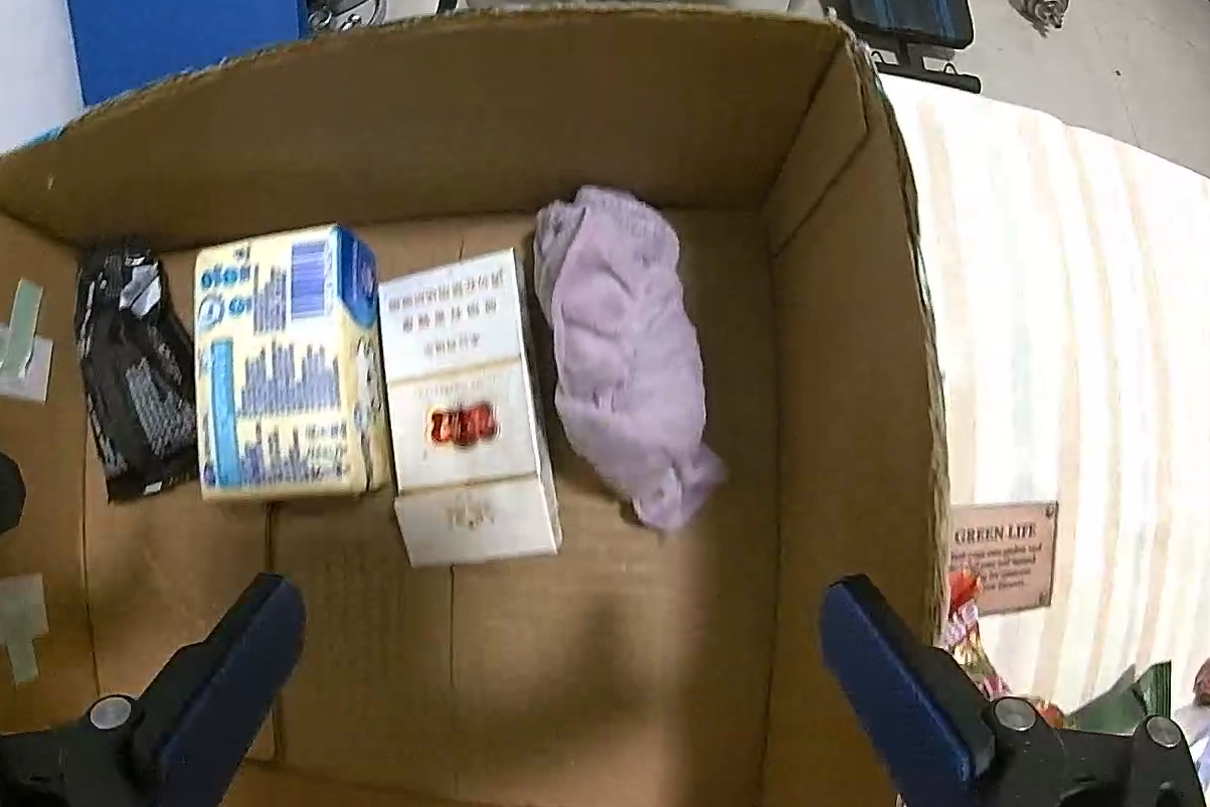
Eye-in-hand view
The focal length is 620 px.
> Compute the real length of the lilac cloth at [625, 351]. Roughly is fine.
12 cm
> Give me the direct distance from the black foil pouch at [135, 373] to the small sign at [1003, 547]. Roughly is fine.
37 cm
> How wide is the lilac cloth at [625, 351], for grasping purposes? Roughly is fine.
4 cm
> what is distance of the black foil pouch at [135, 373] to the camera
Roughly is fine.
21 cm
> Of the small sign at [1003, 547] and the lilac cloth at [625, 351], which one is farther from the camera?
The small sign
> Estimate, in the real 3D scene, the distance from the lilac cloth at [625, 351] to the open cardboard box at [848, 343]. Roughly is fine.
6 cm
